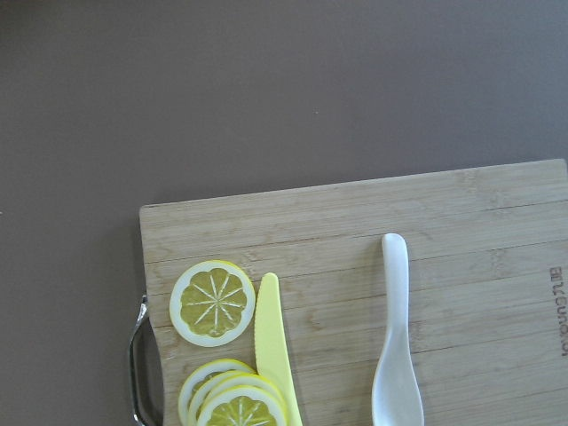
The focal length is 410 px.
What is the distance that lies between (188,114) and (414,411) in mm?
274

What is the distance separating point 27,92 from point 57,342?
0.18 m

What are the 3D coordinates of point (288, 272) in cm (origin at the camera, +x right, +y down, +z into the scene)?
(0.3, 4.1, 30.0)

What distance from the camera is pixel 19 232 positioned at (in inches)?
11.69

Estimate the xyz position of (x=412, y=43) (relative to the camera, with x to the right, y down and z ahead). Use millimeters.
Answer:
(105, -141, 340)

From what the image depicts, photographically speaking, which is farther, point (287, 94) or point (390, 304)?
point (287, 94)

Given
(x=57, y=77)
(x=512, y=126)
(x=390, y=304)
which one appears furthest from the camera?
(x=512, y=126)

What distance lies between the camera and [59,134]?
0.31 m

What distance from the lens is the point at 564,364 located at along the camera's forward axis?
318 mm

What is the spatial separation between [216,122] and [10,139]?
0.493 feet

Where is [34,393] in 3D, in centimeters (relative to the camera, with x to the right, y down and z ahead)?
(-17.6, 12.5, 28.8)

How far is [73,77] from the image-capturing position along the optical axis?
1.019 ft

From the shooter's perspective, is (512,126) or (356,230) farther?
(512,126)

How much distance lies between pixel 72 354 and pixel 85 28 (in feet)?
0.80

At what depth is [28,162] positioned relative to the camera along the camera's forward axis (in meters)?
0.30

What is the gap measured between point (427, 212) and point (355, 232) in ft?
0.19

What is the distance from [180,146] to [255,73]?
8.3 cm

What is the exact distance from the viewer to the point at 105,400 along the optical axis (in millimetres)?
293

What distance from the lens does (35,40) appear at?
31.0cm

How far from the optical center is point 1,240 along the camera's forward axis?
29.5 centimetres

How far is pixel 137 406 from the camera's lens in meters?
0.29

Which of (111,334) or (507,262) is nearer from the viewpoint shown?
(111,334)

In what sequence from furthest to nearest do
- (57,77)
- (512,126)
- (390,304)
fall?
1. (512,126)
2. (57,77)
3. (390,304)
